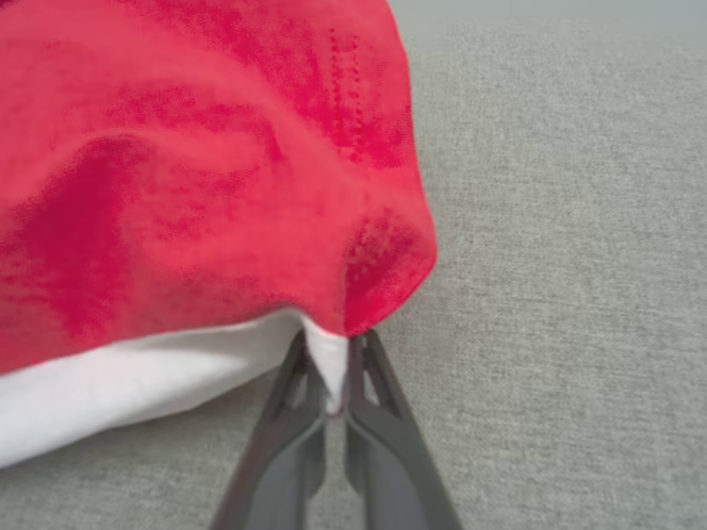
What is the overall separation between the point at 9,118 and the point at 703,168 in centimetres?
21.3

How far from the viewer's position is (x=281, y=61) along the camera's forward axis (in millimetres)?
122

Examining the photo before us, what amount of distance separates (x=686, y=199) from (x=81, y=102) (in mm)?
182

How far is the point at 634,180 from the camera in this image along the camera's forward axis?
0.618 ft

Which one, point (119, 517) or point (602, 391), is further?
point (602, 391)

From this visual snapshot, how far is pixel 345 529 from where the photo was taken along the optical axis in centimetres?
10.9

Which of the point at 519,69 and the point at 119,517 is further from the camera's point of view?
the point at 519,69

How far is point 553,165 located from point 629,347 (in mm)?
77

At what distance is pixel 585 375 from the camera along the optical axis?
135 mm

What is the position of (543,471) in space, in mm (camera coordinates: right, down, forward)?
(43, 47, 118)

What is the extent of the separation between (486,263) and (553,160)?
61mm

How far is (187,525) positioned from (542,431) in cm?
8.4

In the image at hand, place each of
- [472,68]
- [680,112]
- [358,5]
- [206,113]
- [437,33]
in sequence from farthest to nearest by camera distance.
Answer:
[437,33], [472,68], [680,112], [358,5], [206,113]

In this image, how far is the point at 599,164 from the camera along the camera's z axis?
19.4 cm

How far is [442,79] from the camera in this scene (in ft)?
0.778

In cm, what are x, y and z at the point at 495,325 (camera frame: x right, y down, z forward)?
(3.8, 1.7, 14.4)

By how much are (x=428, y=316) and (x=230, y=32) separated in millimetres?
87

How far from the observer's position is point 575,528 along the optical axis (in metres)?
0.111

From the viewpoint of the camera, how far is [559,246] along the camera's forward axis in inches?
6.50

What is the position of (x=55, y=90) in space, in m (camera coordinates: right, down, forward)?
(-0.060, -0.035, 0.104)

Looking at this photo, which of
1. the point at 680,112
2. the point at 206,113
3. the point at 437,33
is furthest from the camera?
the point at 437,33

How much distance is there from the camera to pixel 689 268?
160mm

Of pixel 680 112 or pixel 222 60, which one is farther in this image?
pixel 680 112
